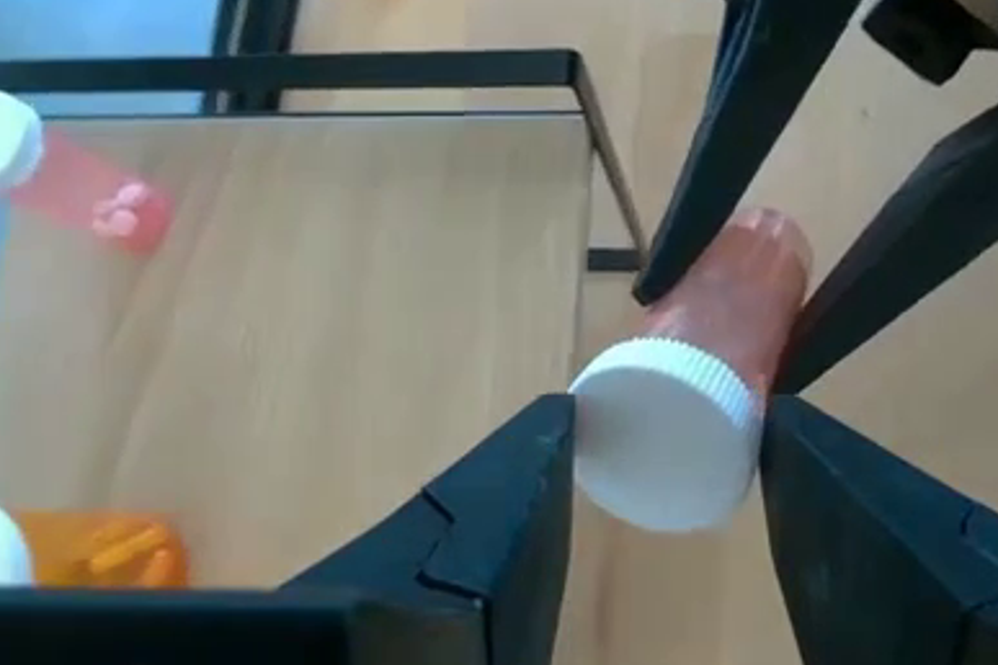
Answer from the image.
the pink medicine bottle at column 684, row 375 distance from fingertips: 0.3 inches
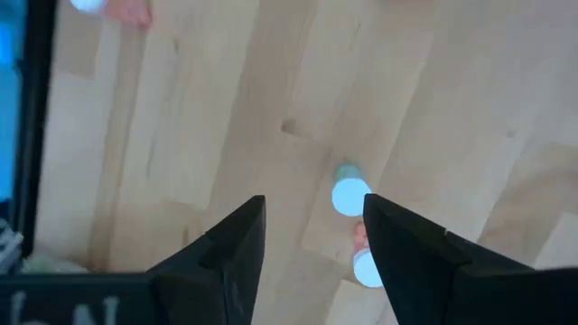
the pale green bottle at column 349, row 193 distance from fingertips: 3.6 inches
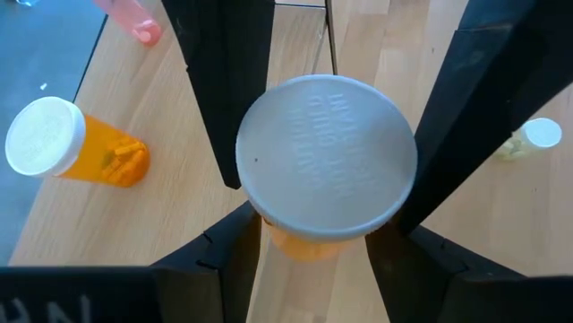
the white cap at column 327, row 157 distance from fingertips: 1.6 inches
